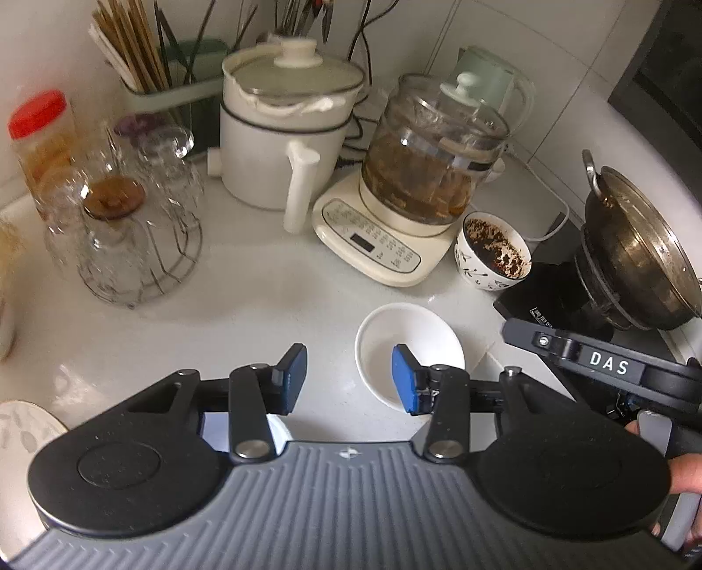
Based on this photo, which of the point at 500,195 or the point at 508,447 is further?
the point at 500,195

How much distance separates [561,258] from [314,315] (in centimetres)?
50.5

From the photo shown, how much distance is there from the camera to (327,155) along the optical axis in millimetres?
389

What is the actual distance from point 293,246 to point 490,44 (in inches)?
30.89

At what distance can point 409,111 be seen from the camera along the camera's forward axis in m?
0.32

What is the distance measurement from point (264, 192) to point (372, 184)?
138 millimetres

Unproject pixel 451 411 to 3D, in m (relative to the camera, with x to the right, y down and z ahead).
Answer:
(0.026, 0.035, 0.076)

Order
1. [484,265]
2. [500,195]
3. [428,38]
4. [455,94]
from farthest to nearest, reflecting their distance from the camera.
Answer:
[428,38], [500,195], [484,265], [455,94]

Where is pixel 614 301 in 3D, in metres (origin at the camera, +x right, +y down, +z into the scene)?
(0.433, 0.045, 0.405)

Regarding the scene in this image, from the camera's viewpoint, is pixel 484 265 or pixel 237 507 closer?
pixel 237 507

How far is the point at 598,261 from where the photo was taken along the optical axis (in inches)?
16.92

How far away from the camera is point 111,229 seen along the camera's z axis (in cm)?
23.4

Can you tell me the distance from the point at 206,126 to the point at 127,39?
190 millimetres

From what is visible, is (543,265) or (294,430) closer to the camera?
(294,430)

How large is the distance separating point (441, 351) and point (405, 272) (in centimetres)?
10.4

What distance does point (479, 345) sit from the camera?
401mm

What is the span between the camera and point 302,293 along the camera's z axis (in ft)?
1.24

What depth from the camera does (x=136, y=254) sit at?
26.5 centimetres

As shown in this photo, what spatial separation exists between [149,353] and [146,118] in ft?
0.85

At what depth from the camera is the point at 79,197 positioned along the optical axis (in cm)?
21.2

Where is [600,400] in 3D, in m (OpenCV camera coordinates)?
(0.396, 0.199, 0.375)

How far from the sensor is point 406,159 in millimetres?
354

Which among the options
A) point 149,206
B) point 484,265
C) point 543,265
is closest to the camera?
point 149,206
